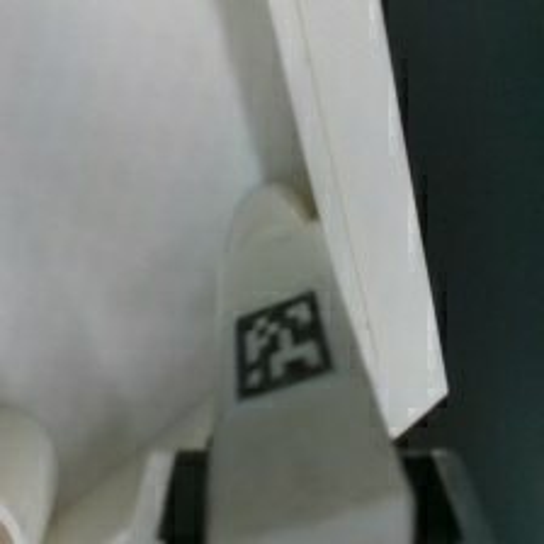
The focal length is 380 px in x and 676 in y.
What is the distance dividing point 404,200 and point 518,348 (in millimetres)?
87

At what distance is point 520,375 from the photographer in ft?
0.56

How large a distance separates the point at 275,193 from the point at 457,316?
0.282ft

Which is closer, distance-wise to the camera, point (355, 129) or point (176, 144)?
point (355, 129)

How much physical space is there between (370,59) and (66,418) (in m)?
0.13

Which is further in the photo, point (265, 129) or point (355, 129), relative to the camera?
point (265, 129)

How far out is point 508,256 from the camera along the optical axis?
0.16 m

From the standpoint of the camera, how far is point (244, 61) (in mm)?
130

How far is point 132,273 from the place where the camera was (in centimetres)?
14.2

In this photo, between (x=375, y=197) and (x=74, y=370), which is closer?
(x=375, y=197)

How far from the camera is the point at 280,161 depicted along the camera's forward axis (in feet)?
0.45

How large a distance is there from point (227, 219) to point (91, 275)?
51mm

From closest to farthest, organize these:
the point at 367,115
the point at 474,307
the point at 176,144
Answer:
the point at 367,115 → the point at 176,144 → the point at 474,307

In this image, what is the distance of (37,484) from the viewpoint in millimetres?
140

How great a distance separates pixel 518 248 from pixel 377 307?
0.240ft

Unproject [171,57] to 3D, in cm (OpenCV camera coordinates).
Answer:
(-3.5, -3.9, 12.8)

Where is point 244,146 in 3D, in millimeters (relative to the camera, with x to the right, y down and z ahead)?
(-11, -24, 136)

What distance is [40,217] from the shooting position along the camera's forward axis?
0.14m

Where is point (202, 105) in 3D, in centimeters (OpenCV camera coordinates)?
(-2.5, -3.1, 13.2)

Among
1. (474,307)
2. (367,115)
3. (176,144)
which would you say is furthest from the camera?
(474,307)

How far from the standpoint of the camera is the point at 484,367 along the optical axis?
169 millimetres

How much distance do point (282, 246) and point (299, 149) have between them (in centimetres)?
4.3

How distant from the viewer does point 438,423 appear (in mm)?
173
